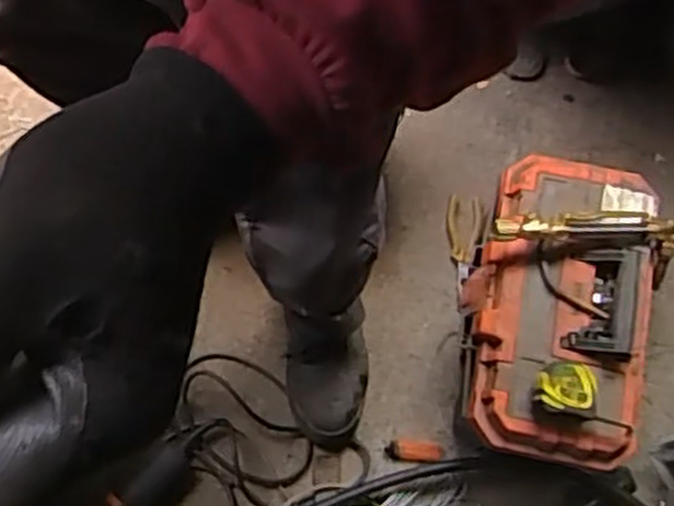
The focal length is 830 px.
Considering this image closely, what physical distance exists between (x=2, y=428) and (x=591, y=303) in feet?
3.15

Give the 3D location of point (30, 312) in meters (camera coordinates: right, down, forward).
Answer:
(-0.078, 0.015, 0.203)

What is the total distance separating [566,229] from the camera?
3.530 ft

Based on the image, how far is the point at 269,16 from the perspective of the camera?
25.5 centimetres

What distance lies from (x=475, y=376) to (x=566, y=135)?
1.519 ft

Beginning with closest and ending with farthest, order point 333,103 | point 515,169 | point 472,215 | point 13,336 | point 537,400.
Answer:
1. point 13,336
2. point 333,103
3. point 537,400
4. point 515,169
5. point 472,215

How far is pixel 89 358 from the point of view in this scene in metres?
0.21

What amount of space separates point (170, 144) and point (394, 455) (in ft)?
3.41

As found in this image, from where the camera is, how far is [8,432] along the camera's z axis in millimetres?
208

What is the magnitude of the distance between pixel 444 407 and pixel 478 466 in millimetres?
97

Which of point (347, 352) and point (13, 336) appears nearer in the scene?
point (13, 336)

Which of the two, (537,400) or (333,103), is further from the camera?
(537,400)

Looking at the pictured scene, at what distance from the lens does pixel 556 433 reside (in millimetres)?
1037

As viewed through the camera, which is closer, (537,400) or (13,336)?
(13,336)

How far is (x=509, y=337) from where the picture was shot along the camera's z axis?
41.96 inches

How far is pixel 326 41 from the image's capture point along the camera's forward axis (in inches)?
9.81

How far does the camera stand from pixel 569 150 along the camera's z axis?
132.9 cm

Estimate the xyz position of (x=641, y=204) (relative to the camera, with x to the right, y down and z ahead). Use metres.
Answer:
(0.384, -0.061, 1.126)

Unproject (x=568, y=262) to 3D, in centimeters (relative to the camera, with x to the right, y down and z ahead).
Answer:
(28.7, 1.3, 109.7)

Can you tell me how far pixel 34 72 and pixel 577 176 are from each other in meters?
0.69

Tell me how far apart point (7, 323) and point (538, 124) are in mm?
1237

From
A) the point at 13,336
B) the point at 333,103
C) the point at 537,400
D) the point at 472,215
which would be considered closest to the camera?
the point at 13,336

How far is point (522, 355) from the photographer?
41.52 inches
